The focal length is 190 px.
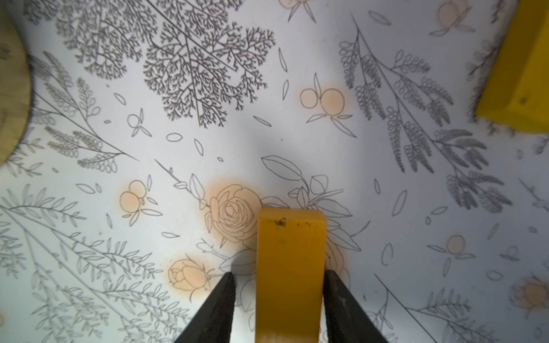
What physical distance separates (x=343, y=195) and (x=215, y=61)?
85 millimetres

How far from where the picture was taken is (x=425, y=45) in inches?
3.45

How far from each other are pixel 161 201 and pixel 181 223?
0.014 meters

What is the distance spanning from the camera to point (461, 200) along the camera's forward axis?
0.094m

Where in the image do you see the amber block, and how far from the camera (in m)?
(289,261), 0.082 m

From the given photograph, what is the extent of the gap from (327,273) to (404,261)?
0.137 ft

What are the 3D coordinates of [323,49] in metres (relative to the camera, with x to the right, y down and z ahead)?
(0.022, -0.053, 0.088)

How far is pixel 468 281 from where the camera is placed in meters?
0.098

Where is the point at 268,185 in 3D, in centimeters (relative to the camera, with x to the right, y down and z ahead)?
(-0.4, 0.6, 9.4)

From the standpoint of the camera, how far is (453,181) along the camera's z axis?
0.094m

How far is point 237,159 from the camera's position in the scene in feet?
0.306

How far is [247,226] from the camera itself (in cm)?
9.6

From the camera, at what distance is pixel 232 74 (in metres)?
0.089

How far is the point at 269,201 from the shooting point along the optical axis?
0.312 feet

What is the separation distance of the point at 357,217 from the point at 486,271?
72 mm
